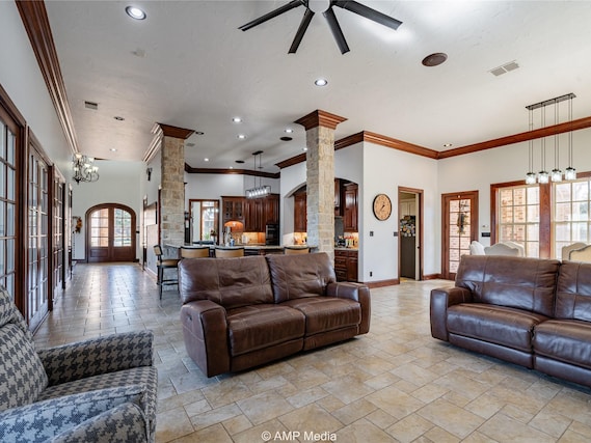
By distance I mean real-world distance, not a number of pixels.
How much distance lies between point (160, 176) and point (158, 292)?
2.50 metres

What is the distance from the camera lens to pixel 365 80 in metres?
4.34

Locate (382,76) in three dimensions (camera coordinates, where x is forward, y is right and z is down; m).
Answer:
(4.21, 1.17, -1.95)

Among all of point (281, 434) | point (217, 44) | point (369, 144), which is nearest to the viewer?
point (281, 434)

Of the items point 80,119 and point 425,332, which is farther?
point 80,119

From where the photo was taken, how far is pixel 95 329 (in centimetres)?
396

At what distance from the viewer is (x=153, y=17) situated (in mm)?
3065

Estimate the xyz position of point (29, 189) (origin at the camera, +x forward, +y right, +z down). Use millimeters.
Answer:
(3681, -3065, -372)

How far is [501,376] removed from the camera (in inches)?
106

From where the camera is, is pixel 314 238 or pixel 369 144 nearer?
pixel 314 238

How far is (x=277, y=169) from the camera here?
10.4 m

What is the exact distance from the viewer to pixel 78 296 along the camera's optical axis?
19.4ft

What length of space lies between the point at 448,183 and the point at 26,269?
26.7ft

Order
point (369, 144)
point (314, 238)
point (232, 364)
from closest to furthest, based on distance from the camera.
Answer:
point (232, 364)
point (314, 238)
point (369, 144)

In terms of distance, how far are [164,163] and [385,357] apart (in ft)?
17.4

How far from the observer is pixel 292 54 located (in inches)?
145

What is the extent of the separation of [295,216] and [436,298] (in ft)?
21.0

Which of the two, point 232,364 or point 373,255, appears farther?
point 373,255

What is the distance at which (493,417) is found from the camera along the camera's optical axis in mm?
2110

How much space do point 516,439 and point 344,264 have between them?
201 inches

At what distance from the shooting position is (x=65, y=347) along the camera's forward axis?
176 centimetres

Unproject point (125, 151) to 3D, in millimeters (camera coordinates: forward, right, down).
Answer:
(8453, -4523, -1852)

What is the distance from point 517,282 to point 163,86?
506 centimetres
